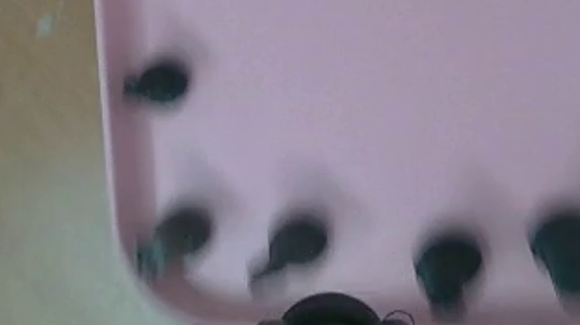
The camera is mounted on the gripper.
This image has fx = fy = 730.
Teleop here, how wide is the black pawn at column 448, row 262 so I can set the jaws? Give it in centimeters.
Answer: 1.6 centimeters
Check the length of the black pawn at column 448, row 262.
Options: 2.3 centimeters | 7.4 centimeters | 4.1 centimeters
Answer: 2.3 centimeters
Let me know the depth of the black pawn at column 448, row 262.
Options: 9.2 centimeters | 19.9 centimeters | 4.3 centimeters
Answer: 19.9 centimeters
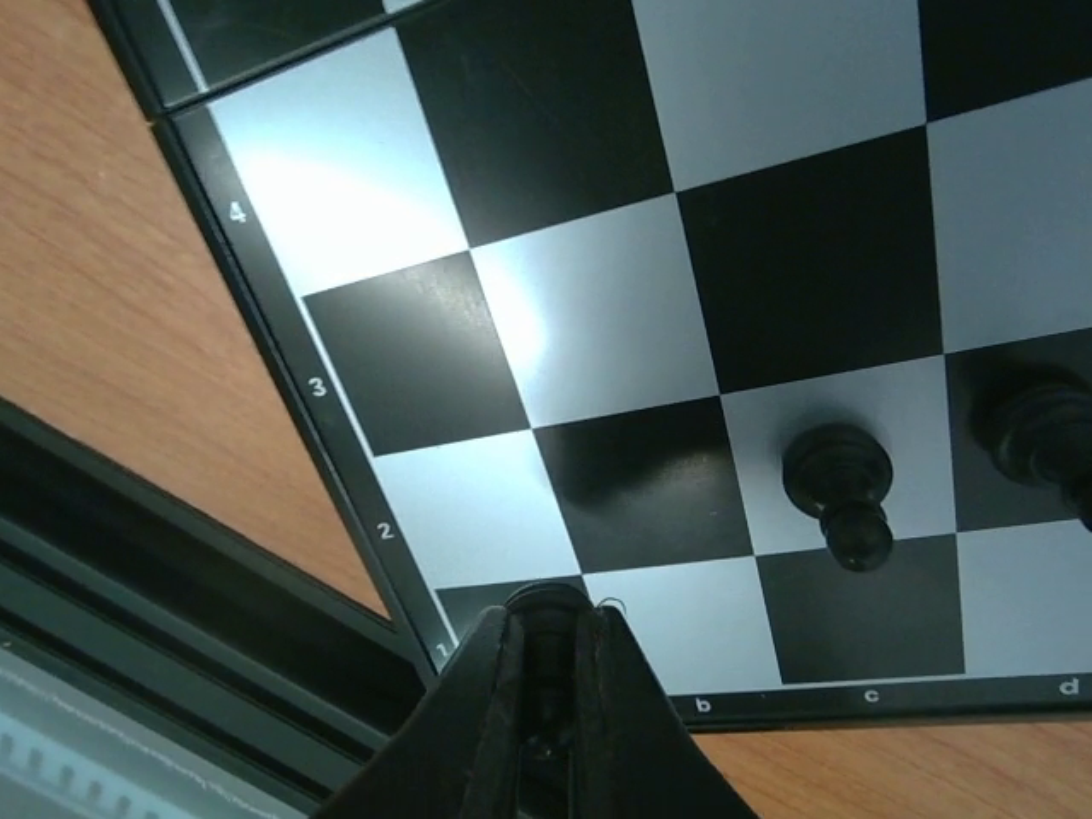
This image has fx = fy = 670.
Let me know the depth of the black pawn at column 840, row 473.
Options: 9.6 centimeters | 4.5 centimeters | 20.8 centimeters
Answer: 9.6 centimeters
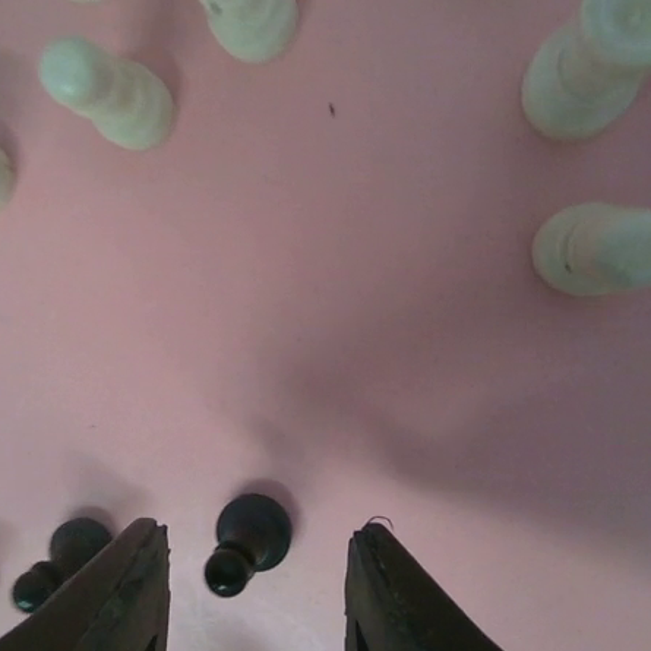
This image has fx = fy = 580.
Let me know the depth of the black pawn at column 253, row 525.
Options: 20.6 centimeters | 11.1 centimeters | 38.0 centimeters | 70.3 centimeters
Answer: 11.1 centimeters
